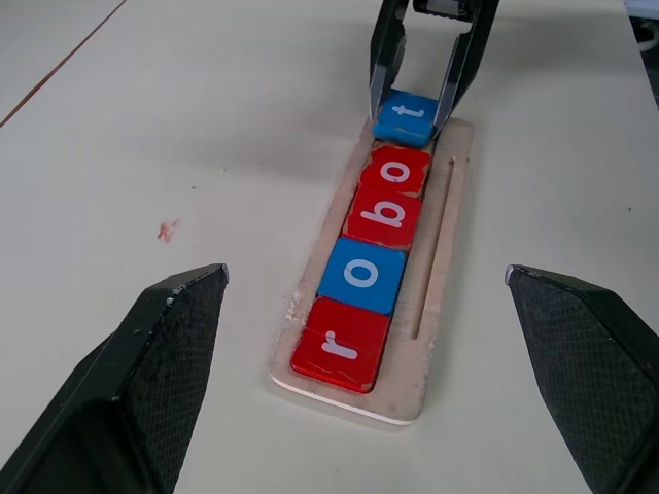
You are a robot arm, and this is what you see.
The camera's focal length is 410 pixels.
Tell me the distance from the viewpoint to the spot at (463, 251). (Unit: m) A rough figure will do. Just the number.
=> 0.19
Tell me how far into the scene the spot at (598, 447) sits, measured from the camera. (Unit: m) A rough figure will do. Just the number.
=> 0.07
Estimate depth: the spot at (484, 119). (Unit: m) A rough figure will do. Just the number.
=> 0.23
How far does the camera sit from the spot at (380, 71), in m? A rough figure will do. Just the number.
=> 0.21
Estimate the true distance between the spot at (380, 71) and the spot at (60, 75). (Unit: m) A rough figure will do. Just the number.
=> 0.20
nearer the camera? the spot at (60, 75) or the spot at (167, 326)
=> spot at (167, 326)
